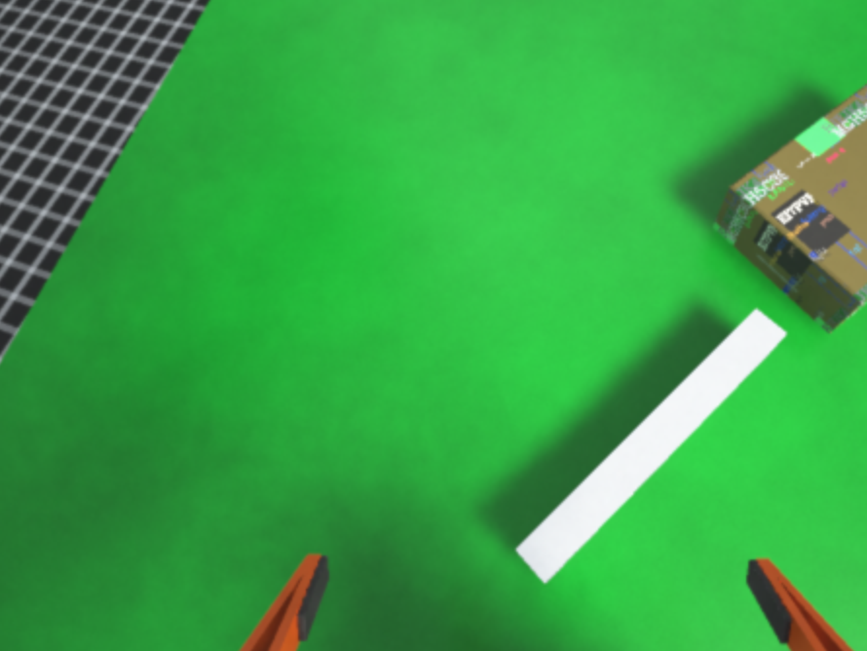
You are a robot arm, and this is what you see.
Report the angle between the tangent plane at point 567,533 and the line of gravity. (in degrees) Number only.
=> 90
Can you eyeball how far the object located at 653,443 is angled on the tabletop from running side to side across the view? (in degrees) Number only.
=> 40
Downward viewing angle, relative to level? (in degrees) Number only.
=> 66
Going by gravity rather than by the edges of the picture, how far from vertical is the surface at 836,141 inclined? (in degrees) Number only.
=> 90
